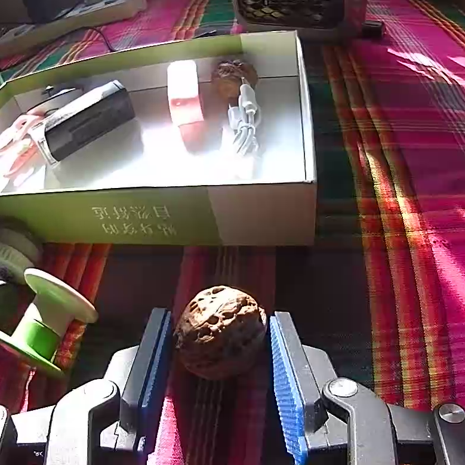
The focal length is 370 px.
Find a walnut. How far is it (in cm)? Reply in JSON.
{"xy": [222, 331], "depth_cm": 10.7}
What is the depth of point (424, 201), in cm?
15.2
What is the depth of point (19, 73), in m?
0.376
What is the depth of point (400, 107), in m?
0.201
